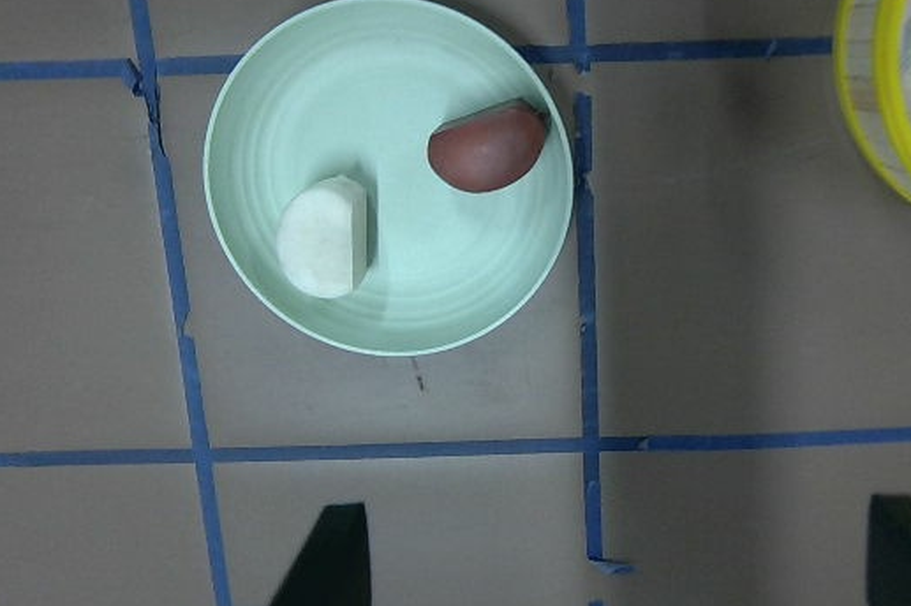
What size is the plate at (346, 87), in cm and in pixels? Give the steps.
Physical span ≈ 19.7 cm
Opposite edges: (256, 44), (519, 307)
Span in pixels = √((519 - 256)² + (307 - 44)²) = 372 px
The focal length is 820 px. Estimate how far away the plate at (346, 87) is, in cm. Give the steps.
Depth = focal length · physical span / span in pixels = 820 · 19.7 / 372 = 43.4 cm
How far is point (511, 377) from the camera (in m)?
0.494
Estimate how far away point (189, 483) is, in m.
0.510
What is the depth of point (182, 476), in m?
0.509
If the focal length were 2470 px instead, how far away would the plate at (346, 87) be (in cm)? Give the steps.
Depth = focal length · physical span / span in pixels = 2470 · 19.7 / 372 = 130.8 cm
